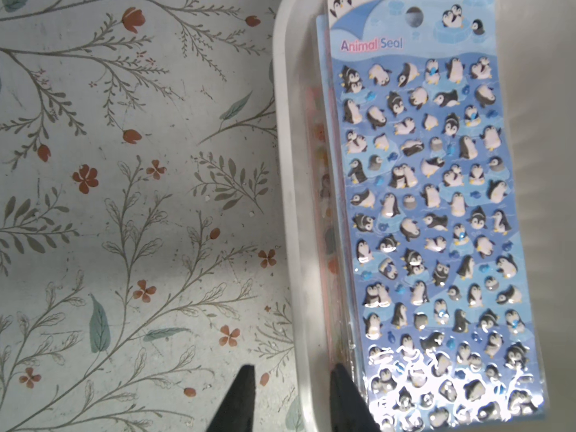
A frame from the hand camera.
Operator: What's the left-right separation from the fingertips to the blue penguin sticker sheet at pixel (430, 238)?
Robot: 7 cm right
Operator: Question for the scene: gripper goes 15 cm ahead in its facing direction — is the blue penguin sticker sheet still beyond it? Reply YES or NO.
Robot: NO
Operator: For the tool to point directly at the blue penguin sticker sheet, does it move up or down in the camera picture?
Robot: up
